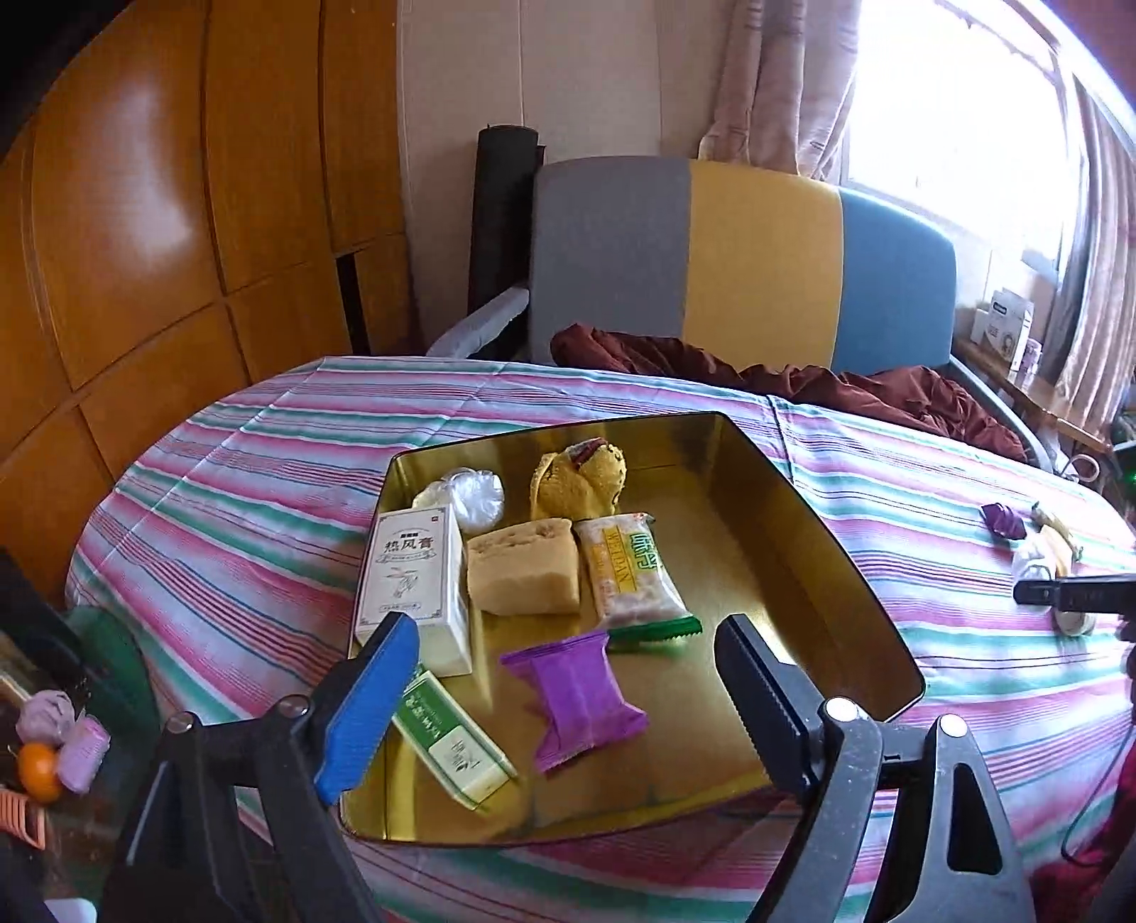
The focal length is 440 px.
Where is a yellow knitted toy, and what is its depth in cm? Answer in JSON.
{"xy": [580, 474], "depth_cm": 31.1}
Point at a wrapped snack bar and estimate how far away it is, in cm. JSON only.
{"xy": [632, 575], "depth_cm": 25.8}
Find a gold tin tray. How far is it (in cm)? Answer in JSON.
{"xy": [816, 540], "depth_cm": 24.7}
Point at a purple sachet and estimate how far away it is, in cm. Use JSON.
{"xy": [580, 701], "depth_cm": 18.7}
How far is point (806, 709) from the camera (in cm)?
7.0
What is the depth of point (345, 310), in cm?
101.7
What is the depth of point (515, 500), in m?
0.352
